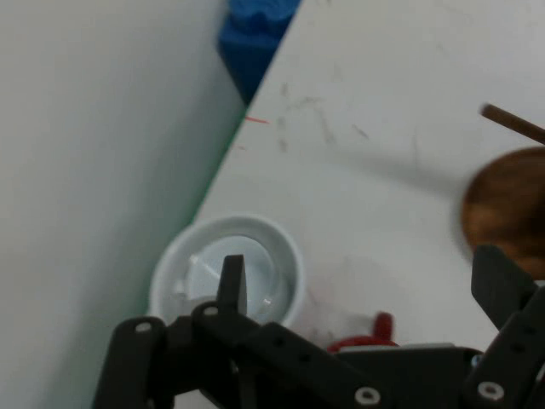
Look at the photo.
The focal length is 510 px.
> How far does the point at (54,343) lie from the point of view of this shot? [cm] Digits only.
55.9
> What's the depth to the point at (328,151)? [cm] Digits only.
58.9
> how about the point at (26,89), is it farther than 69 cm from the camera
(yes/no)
no
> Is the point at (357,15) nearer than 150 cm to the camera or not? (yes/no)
yes
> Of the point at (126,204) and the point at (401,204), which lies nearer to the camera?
point at (401,204)
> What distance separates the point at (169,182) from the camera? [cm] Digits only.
69.9
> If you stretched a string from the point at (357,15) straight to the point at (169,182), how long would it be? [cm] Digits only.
32.8
